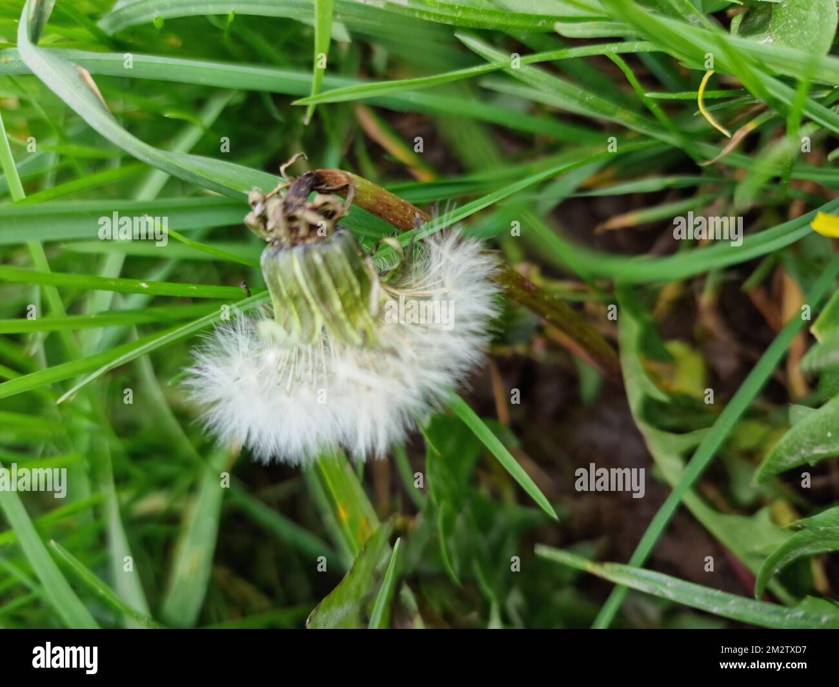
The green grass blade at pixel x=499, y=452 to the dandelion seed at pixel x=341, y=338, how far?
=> 1.0 inches
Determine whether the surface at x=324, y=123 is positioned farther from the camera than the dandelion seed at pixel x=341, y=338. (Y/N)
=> Y
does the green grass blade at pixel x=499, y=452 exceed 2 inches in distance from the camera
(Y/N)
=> Y
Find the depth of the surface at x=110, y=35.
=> 5.0 inches
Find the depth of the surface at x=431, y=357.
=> 4.3 inches
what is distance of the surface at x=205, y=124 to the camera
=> 5.2 inches
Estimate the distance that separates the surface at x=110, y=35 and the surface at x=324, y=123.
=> 1.1 inches
